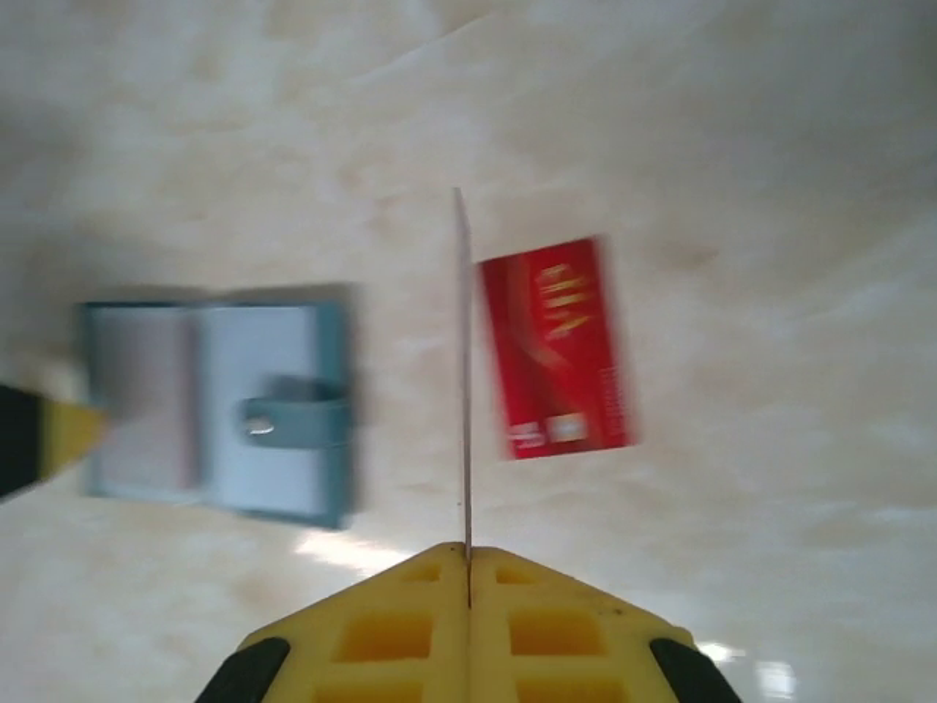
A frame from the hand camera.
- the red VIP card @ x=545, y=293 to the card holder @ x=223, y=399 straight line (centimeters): 15.9
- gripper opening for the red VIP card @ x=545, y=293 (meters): 0.048
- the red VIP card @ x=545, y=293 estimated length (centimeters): 8.5
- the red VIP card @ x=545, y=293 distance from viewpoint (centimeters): 24.0
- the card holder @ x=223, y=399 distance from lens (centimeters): 27.3
